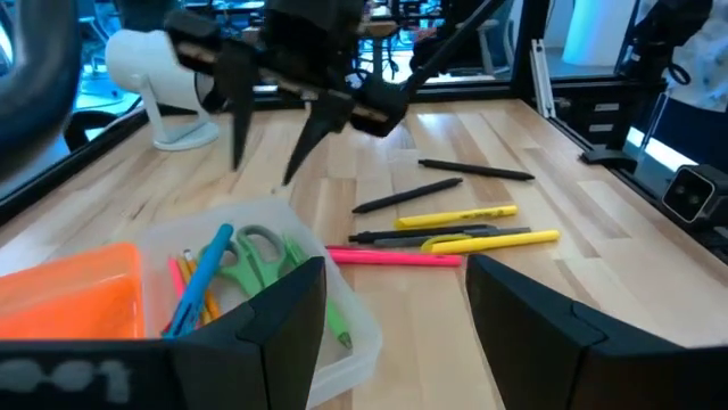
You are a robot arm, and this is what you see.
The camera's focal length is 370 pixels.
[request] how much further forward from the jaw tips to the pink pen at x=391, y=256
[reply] 20.0 cm
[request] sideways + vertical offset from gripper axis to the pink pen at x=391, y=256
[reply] right: 1.2 cm, then down: 9.8 cm
